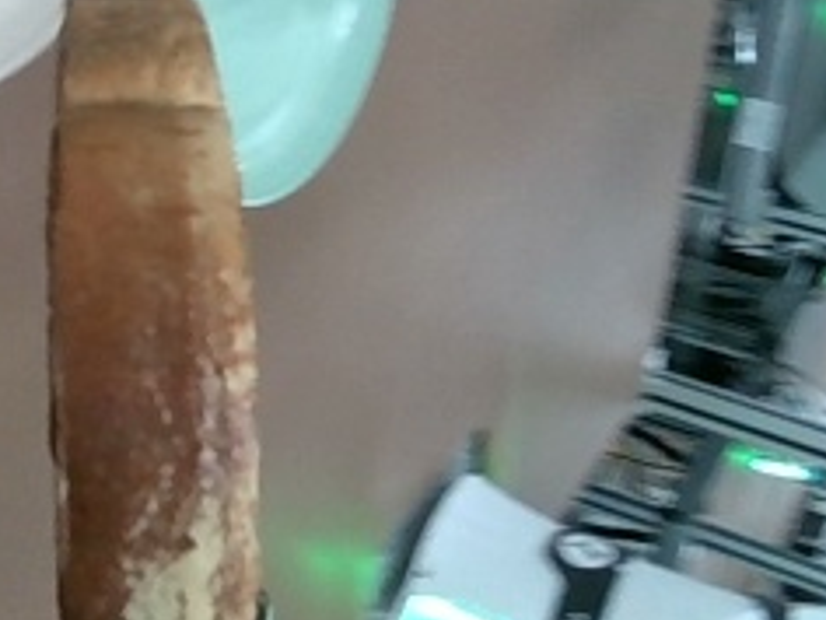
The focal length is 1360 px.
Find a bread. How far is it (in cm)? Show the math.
Location: (152, 313)
Endpoints: (52, 445), (252, 439)
Apparent size = √((252 − 52)² + (445 − 439)²) = 200 px
Physical size ≈ 1.8 cm
Distance from the camera = focal length × physical size ÷ apparent size = 1360 × 1.8 ÷ 200 = 12.2 cm
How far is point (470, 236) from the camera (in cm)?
100.1
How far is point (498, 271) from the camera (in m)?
1.08
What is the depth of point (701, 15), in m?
1.49
